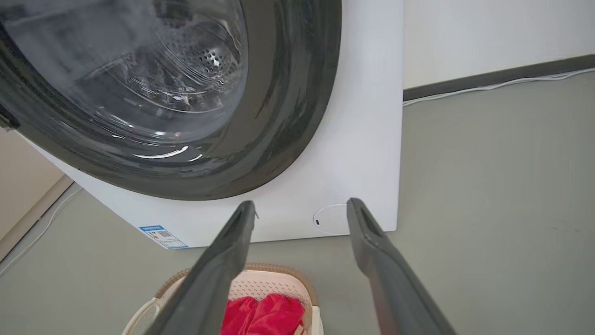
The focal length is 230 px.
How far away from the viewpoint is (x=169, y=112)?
307 millimetres

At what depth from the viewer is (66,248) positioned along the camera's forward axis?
2.307ft

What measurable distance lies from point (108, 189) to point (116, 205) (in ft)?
0.186

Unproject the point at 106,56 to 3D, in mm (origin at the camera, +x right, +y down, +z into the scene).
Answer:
(-238, -140, 269)

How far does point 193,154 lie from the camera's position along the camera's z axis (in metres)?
0.304

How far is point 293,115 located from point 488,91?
2.182 ft

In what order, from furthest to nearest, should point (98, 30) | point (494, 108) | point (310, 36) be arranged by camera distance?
1. point (494, 108)
2. point (98, 30)
3. point (310, 36)

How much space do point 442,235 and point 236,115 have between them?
16.85 inches

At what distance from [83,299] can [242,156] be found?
2.124 ft

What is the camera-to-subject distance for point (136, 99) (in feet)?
0.989

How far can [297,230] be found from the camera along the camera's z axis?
0.451 metres

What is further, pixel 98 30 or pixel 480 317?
pixel 480 317

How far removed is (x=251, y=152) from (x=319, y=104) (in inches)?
4.11

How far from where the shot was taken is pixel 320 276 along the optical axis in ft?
1.435

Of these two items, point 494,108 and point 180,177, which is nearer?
point 180,177

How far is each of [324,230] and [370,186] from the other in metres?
0.150

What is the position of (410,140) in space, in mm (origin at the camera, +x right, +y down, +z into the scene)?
(292, -72, 580)

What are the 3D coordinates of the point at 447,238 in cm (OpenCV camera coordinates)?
(28.1, 13.2, 41.7)

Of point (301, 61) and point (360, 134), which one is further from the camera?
point (360, 134)

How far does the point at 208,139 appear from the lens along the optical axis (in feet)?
0.949

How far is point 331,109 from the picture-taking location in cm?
25.0

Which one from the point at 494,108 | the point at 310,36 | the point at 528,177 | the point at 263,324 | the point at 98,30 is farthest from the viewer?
the point at 494,108

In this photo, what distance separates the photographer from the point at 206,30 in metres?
0.239
